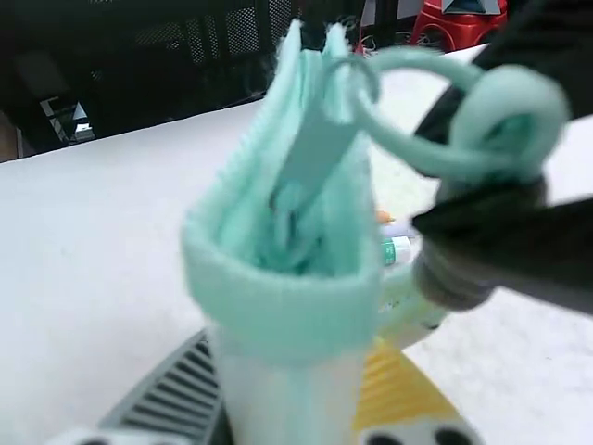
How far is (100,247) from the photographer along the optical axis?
36.8 cm

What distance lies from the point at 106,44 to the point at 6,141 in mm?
1146

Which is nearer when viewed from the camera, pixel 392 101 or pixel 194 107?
pixel 392 101

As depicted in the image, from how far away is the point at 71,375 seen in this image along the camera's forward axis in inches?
11.10

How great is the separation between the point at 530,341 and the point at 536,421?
0.173ft

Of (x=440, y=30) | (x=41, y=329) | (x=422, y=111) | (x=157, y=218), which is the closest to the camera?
(x=41, y=329)

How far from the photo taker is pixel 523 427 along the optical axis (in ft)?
0.77

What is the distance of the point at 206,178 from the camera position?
1.395 feet

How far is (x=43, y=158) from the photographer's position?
1.547ft

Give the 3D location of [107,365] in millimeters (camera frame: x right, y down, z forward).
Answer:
(-127, 97, 284)

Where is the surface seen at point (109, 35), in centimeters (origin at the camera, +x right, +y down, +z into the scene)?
(-24.3, -24.3, 54.8)

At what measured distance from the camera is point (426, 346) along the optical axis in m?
0.27

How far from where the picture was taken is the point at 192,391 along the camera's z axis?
0.278 ft

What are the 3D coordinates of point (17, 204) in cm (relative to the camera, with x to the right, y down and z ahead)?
(-27.9, -1.8, 42.0)

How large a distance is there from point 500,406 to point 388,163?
0.24 m

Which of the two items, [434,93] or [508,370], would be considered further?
[434,93]

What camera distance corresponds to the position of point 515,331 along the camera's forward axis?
0.916 ft

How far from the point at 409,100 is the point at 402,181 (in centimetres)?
15.2

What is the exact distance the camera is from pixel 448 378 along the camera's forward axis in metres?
0.26

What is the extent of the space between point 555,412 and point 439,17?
166.6cm

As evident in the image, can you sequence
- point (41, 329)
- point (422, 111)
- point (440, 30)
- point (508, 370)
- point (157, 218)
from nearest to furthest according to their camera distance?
1. point (508, 370)
2. point (41, 329)
3. point (157, 218)
4. point (422, 111)
5. point (440, 30)

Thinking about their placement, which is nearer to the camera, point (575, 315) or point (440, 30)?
point (575, 315)

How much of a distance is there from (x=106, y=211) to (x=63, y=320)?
0.12 metres
